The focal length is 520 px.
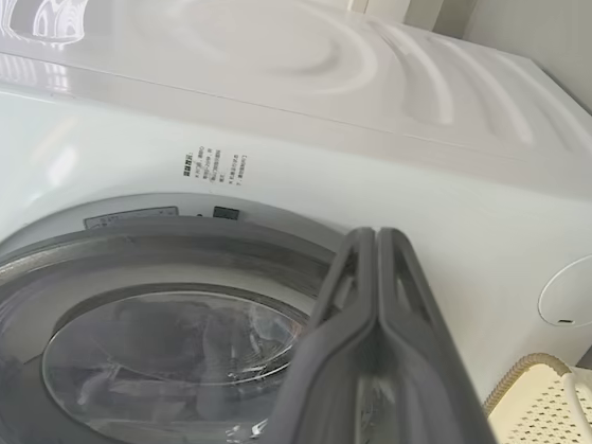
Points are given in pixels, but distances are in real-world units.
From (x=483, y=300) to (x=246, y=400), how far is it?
0.970ft

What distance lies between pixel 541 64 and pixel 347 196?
1.678 feet

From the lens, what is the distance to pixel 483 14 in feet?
3.119

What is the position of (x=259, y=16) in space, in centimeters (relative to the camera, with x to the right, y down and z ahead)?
(-4.0, -22.7, 55.8)

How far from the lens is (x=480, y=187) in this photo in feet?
1.322

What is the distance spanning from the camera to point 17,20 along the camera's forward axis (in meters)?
0.414

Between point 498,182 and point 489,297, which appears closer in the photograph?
point 498,182

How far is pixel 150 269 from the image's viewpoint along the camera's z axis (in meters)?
0.413

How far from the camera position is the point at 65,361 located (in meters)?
0.546

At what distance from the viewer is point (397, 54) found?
0.580m

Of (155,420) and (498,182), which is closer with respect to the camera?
(498,182)

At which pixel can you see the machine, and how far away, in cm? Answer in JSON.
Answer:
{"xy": [320, 96], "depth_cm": 44.5}

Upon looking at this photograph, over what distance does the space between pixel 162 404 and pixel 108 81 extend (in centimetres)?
38.2

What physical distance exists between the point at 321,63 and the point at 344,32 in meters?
0.117

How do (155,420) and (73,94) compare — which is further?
(155,420)

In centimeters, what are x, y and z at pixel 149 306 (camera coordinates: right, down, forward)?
(-12.5, 7.3, 48.3)

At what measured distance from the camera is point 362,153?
391mm

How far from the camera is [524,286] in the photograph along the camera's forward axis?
476mm
